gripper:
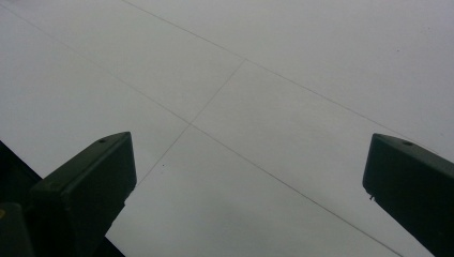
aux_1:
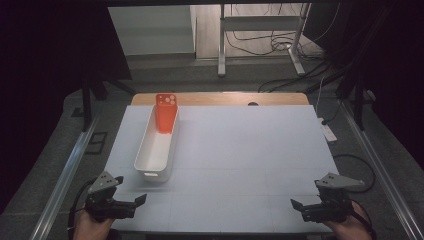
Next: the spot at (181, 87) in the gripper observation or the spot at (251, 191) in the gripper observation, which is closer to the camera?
spot at (251, 191) in the gripper observation
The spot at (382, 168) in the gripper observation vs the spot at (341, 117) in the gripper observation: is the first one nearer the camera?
yes
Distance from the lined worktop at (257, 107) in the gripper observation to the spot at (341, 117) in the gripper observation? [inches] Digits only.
3.0
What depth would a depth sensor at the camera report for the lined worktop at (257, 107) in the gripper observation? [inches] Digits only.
8.6
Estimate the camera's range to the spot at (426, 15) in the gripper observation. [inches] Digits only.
10.5
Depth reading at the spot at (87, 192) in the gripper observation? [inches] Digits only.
2.4
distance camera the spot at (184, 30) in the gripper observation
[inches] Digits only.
10.6
